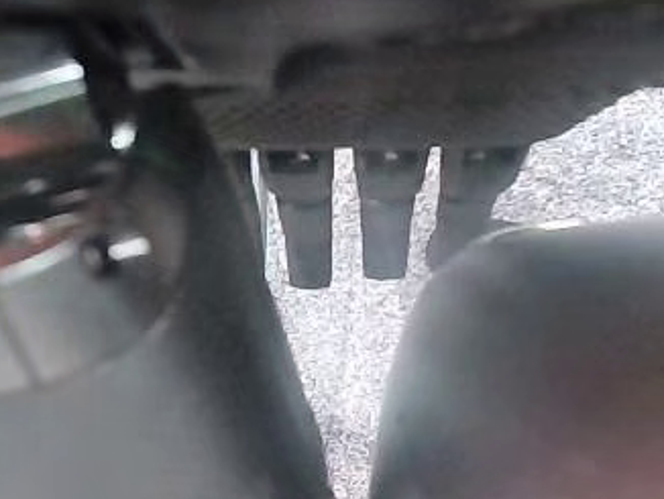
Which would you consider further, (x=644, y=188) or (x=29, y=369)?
(x=644, y=188)

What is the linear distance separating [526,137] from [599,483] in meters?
0.042

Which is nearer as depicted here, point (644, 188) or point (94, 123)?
point (94, 123)

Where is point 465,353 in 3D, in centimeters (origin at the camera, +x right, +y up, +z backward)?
(1.8, -1.4, -8.1)

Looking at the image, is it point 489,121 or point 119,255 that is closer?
point 119,255

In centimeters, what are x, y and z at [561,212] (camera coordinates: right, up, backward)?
(21.9, 3.4, -59.4)

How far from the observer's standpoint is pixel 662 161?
57.3 cm

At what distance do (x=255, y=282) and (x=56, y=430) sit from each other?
2.5cm

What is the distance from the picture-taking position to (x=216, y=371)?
0.060 m

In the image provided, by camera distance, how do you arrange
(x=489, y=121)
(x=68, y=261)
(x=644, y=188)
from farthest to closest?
(x=644, y=188)
(x=489, y=121)
(x=68, y=261)

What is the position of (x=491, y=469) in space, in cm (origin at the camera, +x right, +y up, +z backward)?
(1.8, -2.5, -6.7)

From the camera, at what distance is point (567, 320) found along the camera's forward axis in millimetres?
75

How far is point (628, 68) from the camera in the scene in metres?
0.064

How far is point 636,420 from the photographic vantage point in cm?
6.1

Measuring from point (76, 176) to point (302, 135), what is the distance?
0.029 m

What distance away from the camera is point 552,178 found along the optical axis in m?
0.592

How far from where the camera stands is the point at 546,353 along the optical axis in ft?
0.240

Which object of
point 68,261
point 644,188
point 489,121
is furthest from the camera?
point 644,188

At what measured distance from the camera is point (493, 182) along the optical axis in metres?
0.101

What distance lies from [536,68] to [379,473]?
0.053m

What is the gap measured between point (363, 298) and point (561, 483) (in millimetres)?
587

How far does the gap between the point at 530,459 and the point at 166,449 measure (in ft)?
0.127

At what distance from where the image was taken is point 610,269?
79 millimetres
